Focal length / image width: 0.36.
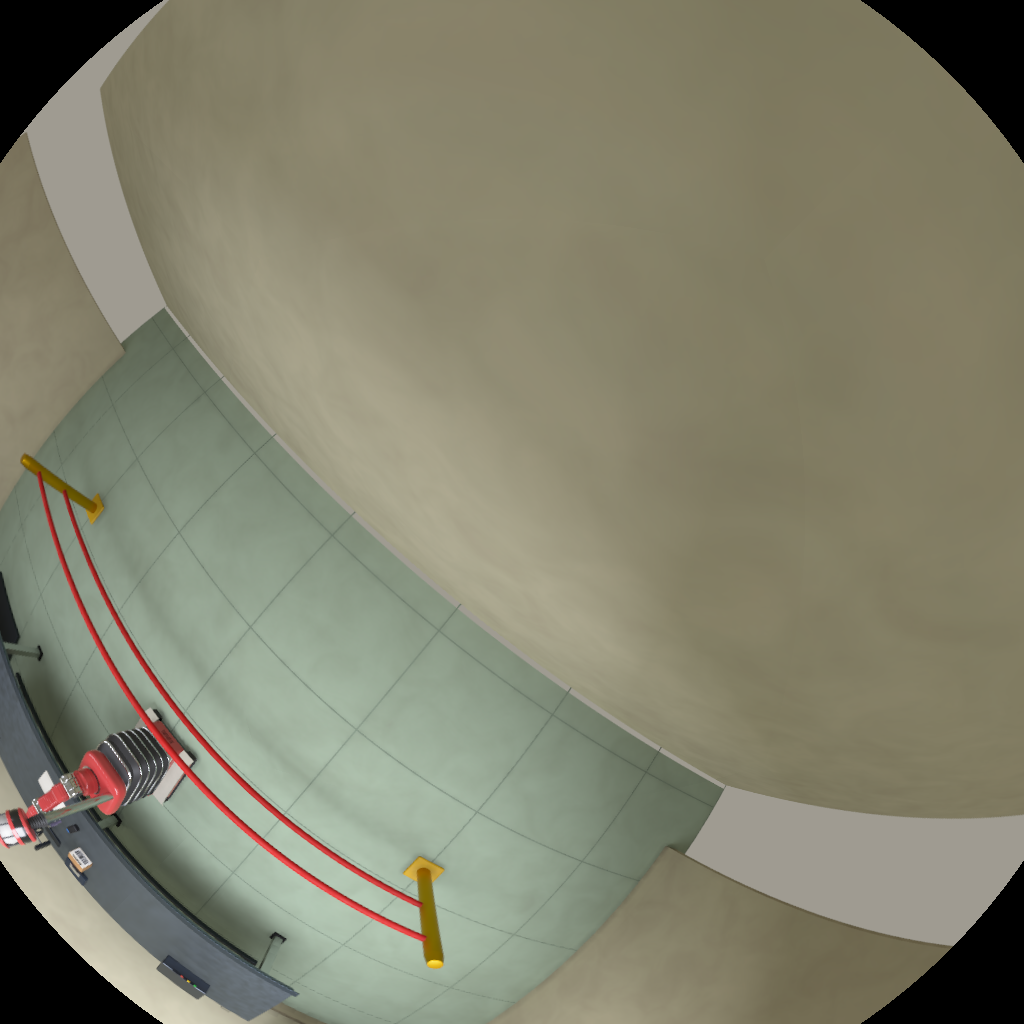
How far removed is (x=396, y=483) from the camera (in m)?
1.438

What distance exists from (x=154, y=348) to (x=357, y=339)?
4112mm

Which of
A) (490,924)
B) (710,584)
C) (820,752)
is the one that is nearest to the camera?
(710,584)

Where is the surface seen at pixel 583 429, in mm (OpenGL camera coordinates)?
(120, 139, -609)

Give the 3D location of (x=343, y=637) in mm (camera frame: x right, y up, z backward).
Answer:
(-1114, -830, -2203)

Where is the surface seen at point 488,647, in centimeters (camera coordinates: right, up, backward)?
(-16.0, -92.3, -242.9)

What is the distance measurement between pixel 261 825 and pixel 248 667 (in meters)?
1.204

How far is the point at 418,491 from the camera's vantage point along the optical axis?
1.341m

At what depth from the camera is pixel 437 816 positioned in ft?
6.221

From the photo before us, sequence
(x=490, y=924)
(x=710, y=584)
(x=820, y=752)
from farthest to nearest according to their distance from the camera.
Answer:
(x=490, y=924), (x=820, y=752), (x=710, y=584)

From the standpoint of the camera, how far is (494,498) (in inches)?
39.44

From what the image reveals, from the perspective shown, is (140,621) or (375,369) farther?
(140,621)

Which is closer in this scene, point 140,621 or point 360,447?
point 360,447

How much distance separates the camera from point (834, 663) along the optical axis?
0.565 metres

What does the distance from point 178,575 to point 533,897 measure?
361.1cm

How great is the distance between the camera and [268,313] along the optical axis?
3.387 ft

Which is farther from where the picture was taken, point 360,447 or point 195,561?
point 195,561

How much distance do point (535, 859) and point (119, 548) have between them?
4.069 m

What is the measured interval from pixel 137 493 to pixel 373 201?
10.987ft

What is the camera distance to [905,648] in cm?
39.3

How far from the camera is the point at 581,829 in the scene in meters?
2.051

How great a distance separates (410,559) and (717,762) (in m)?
2.542

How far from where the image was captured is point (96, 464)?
6.313ft
